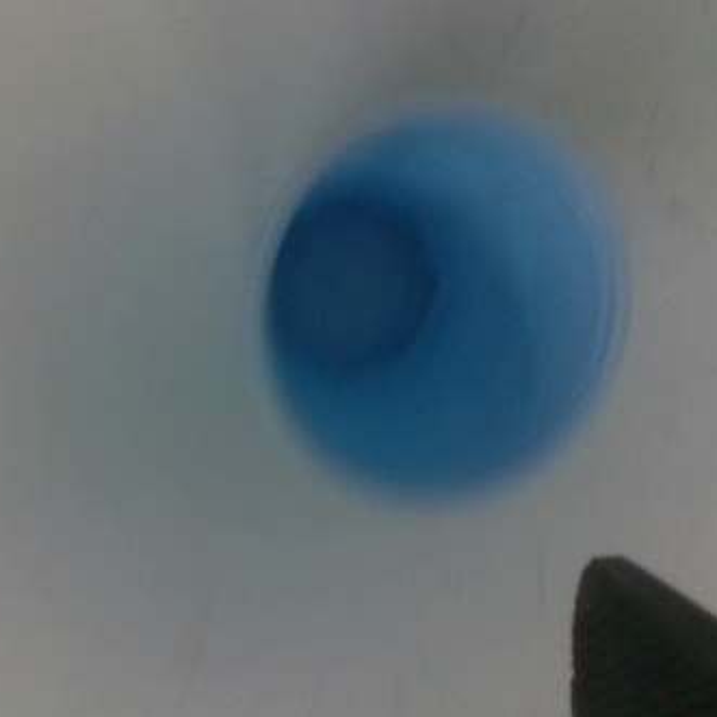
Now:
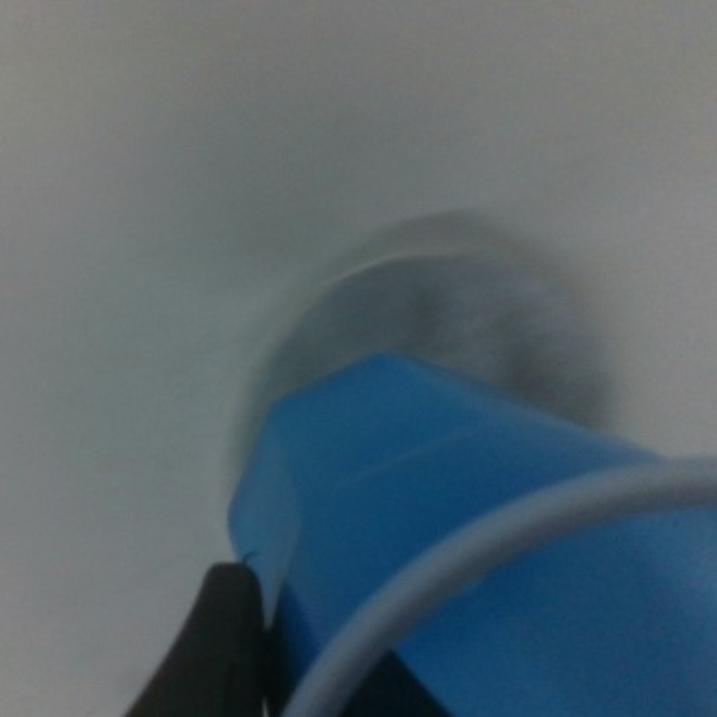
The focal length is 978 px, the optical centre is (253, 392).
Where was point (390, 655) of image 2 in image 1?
on the gripper
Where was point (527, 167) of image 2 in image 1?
out of view
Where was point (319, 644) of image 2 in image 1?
on the gripper
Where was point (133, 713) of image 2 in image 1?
on the gripper
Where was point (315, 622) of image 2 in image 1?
on the gripper
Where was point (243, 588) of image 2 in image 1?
on the gripper
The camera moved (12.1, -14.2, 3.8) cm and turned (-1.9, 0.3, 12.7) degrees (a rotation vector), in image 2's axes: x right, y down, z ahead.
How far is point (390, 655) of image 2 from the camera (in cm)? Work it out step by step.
Match in image 1: it moves with the camera, so can't triangulate
Depth by eye: about 9.2 cm
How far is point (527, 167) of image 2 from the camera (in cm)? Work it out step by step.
Match in image 1: out of view, so can't triangulate
Depth by eye: about 20.7 cm
